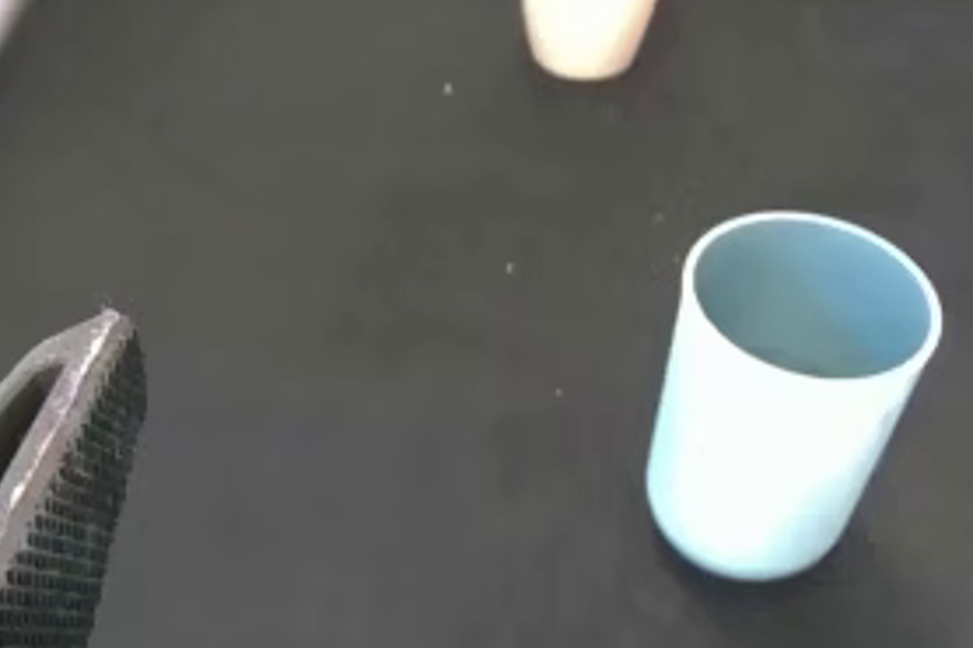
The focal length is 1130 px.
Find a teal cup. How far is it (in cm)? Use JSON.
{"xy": [785, 390], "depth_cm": 29.4}
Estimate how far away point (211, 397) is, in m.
0.42
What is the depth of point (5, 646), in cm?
8.7
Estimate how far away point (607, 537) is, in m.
0.38
